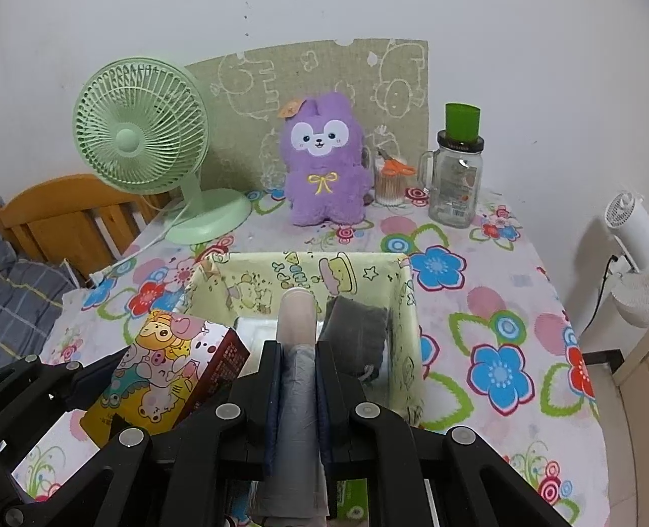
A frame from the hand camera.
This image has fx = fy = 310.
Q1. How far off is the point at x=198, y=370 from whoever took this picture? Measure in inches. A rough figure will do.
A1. about 4 in

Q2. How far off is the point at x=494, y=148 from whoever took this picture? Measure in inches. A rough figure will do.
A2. about 20 in

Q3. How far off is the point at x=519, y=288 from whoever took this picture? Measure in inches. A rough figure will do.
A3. about 14 in

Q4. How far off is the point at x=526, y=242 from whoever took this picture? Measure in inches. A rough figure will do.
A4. about 17 in

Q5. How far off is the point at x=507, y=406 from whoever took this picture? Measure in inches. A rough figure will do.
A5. about 9 in

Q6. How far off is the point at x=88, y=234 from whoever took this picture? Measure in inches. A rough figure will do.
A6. about 28 in

